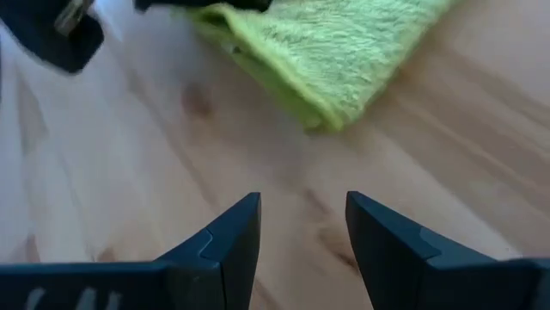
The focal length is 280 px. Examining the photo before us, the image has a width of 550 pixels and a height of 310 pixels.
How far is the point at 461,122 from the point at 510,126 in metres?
0.02

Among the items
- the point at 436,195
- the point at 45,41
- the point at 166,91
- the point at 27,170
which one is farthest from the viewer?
the point at 27,170

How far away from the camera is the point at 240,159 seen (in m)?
0.16

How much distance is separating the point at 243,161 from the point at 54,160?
0.558 feet

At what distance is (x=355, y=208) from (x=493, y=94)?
0.09 m

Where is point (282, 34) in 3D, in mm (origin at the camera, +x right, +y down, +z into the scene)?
(2, -71, 161)

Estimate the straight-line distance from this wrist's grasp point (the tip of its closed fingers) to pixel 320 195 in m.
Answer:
0.03

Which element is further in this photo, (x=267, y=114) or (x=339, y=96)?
(x=267, y=114)

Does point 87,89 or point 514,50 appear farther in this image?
point 87,89

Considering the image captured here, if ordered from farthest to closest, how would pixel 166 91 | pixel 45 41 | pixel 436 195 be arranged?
1. pixel 166 91
2. pixel 45 41
3. pixel 436 195

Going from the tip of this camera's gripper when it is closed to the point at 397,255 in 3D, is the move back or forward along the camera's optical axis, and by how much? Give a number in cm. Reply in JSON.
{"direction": "back", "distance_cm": 4.1}

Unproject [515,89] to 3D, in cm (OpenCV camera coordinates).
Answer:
(10.3, -2.9, 12.1)

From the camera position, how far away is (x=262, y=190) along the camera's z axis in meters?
0.15

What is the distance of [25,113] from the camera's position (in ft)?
0.83

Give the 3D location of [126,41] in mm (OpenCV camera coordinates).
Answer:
(-127, -96, 230)

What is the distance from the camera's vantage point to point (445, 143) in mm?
124

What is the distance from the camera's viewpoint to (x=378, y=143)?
135 mm

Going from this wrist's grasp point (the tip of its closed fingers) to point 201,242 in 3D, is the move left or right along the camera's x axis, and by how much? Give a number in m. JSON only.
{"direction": "left", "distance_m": 0.029}

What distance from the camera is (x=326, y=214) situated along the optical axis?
0.13 metres

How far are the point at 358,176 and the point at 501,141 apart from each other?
0.199 feet

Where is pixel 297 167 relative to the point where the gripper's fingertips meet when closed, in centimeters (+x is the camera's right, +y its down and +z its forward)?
(-0.1, -1.3, 3.6)

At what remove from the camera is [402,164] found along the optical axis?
0.13 m

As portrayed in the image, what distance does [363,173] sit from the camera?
133 mm

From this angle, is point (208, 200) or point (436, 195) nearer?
point (436, 195)

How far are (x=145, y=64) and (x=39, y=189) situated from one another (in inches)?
5.05

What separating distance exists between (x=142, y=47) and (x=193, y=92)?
0.08 m

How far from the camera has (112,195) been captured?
0.612ft
